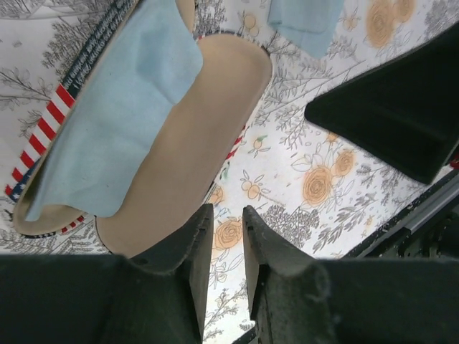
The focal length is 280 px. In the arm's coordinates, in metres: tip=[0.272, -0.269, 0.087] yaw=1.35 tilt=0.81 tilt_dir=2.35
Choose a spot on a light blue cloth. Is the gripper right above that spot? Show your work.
Light blue cloth: pixel (152, 64)
Spot straight below the gripper: (206, 198)
Error right in the image ≈ -0.023 m
Error up in the image ≈ 0.080 m
Image right, in the arm's axes = (cos(yaw), sin(yaw)) = (cos(1.35), sin(1.35)) = (0.219, 0.976)
Image up, in the arm's axes = (-sin(yaw), cos(yaw)) = (-0.976, 0.219)
Move = error right × image right + error up × image up = -0.023 × (0.219, 0.976) + 0.080 × (-0.976, 0.219) = (-0.083, -0.005) m
Target = tip + move = (0.272, -0.269) + (-0.083, -0.005) = (0.189, -0.274) m
Distance to move = √((-0.083)² + (-0.005)²) = 0.083 m
Lined up (within 0.02 m)? 0.083 ≥ 0.02, so no
